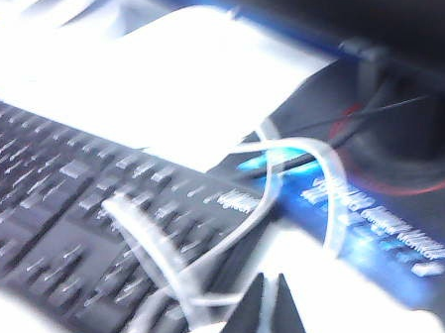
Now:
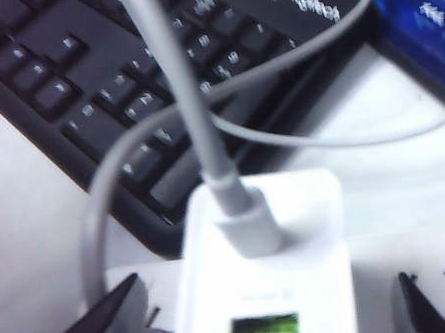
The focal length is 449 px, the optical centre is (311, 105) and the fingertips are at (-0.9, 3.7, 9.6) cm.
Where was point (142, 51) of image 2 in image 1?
[121, 255]
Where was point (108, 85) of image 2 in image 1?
[100, 283]
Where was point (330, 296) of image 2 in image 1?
out of view
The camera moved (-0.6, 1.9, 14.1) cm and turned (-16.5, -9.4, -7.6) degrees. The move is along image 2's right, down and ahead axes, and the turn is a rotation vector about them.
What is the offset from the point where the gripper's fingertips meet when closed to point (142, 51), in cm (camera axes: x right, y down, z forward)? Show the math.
Same point in image 1: (121, 255)
Lens distortion: small
Corrected for the turn = (121, 255) rotated by (16.5, 9.4, 7.6) degrees = (201, 97)
Disparity in x = 201 - 142 = 59 px
Pixels from centre = 201 - 311 = -110 px
Depth = (focal length × move right - pixels from centre × move ahead) / disparity = (449 × (-0.6) - (-110) × 14.1) / 59 = (-269.4 - (-1551)) / 59 = 1281.6 / 59 = 21.7 cm
Right of the camera = (x - centre x) × depth / focal length = (142 - 311) × 21.7 / 449 = -8.2 cm
Down from the camera = (y - centre y) × depth / focal length = (51 - 105) × 21.7 / 449 = -2.6 cm
Offset = (right, down, depth) - fingertips = (-8.2, -2.6, 21.7) - (-0.9, 3.7, 9.6) = (-7.3, -6.3, 12.1) cm
Between the fingers? no
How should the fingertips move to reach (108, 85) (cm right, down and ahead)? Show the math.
Same point in image 1: (100, 283)
Lens distortion: small
Corrected for the turn = (100, 283) rotated by (16.5, 9.4, 7.6) degrees = (183, 118)
Disparity in x = 183 - 108 = 75 px
Pixels from centre = 183 - 311 = -128 px
Depth = (focal length × move right - pixels from centre × move ahead) / disparity = (449 × (-0.6) - (-128) × 14.1) / 75 = (-269.4 - (-1804.8)) / 75 = 1535.4 / 75 = 20.5 cm
Right of the camera = (x - centre x) × depth / focal length = (108 - 311) × 20.5 / 449 = -9.3 cm
Down from the camera = (y - centre y) × depth / focal length = (85 - 105) × 20.5 / 449 = -0.9 cm
Offset = (right, down, depth) - fingertips = (-9.3, -0.9, 20.5) - (-0.9, 3.7, 9.6) = (-8.4, -4.6, 10.9) cm
Between the fingers? no
